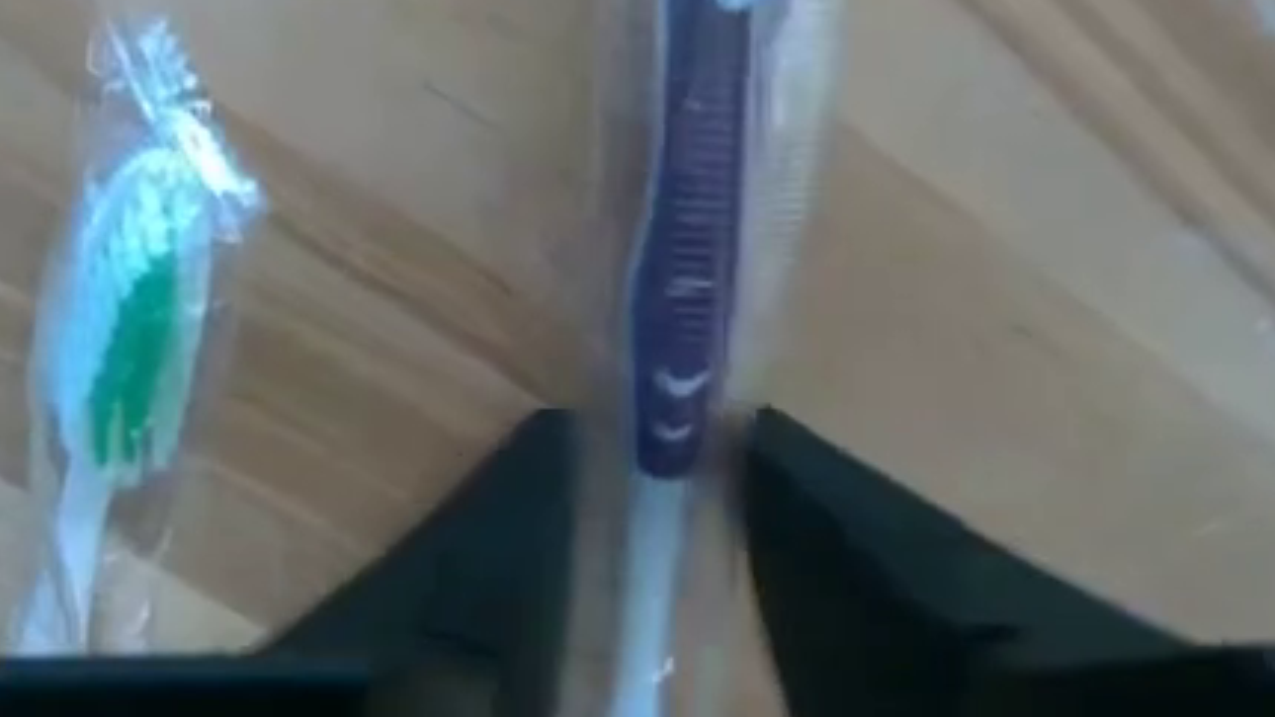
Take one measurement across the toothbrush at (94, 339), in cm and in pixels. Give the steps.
Real size ≈ 1.6 cm
Opposite edges: (38, 327), (195, 361)
Size in the image = sqrt((195 - 38)^2 + (361 - 327)^2) = 161 px
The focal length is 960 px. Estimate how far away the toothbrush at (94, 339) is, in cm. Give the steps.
Depth = focal length * real size / size in the image = 960 * 1.6 / 161 = 9.5 cm
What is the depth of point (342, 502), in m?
0.101
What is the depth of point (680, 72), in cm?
8.3
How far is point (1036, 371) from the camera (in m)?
0.099
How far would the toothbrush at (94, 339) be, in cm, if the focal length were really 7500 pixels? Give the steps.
Depth = focal length * real size / size in the image = 7500 * 1.6 / 161 = 74.5 cm
